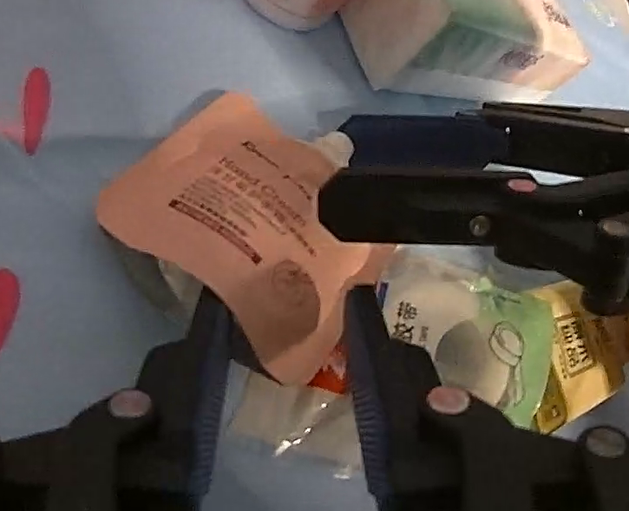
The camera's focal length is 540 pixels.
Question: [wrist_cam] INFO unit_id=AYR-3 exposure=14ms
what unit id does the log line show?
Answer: The log line shows unit id AYR-3.

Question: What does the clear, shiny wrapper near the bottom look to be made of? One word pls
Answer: Plastic

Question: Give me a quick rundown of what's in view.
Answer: Black gripper jaws reach in from the bottom and the right around a salmon-pink hand cream pouch. A few other packets, one green and white and one yellow, lie near it on a light blue surface with pinkish-red marks. Part of a box and another item show at the top edge.

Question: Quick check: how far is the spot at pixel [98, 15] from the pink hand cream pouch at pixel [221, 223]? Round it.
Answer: ~9 centimetres.

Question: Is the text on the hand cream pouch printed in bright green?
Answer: No, the text on the pouch is dark, not bright green.

